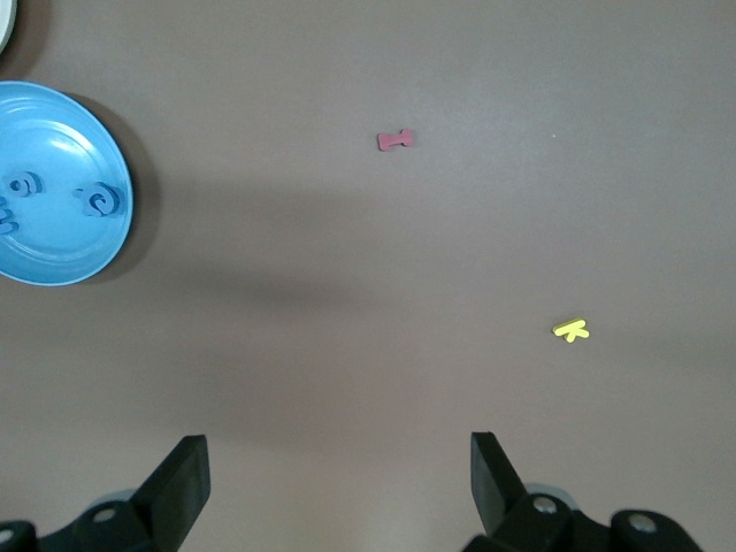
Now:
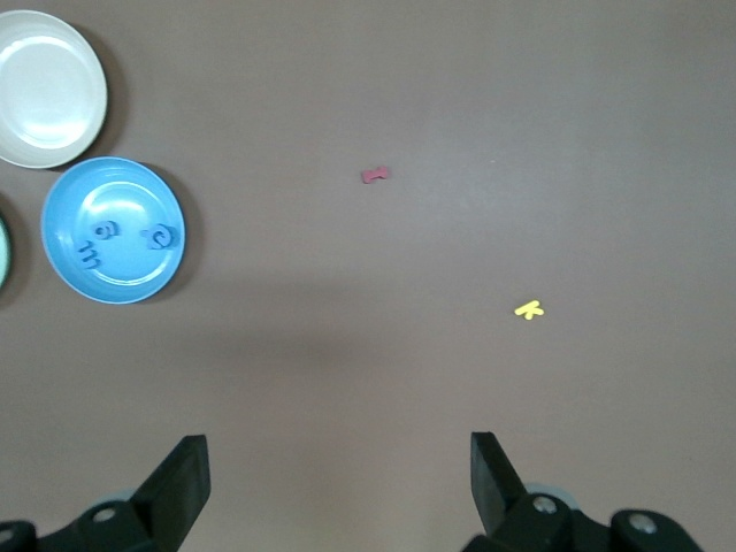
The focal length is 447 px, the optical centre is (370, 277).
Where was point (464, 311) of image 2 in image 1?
[491, 324]
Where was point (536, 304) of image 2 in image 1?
[582, 324]
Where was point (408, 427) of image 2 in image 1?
[407, 452]
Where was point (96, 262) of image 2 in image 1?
[13, 227]
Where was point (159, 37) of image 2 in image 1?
out of view
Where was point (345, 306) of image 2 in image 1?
[342, 307]
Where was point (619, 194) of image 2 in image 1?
[711, 194]
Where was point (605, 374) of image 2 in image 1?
[650, 410]
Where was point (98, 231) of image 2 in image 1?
[14, 186]
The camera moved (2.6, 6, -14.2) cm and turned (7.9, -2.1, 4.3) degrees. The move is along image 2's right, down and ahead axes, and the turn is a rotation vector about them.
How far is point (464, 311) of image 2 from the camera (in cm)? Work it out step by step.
Match in image 1: (491, 324)
Lens distortion: small
Corrected for the turn = (491, 324) rotated by (-7.9, 2.1, -4.3) degrees = (517, 378)
Parallax in y = 378 − 311 = 67 px
Pixels from centre = 378 − 277 = 101 px
Depth = (focal length × move down − pixels from centre × move ahead) ÷ parallax = (447 × 6 − 101 × (-14.2)) ÷ 67 = (2682 − (-1434.2)) ÷ 67 = 4116.2 ÷ 67 = 61.4 cm
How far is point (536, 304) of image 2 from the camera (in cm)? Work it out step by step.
Match in image 1: (582, 324)
Lens distortion: small
Corrected for the turn = (582, 324) rotated by (-7.9, 2.1, -4.3) degrees = (613, 372)
Parallax in x = 613 − 536 = 77 px
Pixels from centre = 613 − 370 = 243 px
Depth = (focal length × move right − pixels from centre × move ahead) ÷ parallax = (447 × 2.6 − 243 × (-14.2)) ÷ 77 = (1162.2 − (-3450.6)) ÷ 77 = 4612.8 ÷ 77 = 59.9 cm
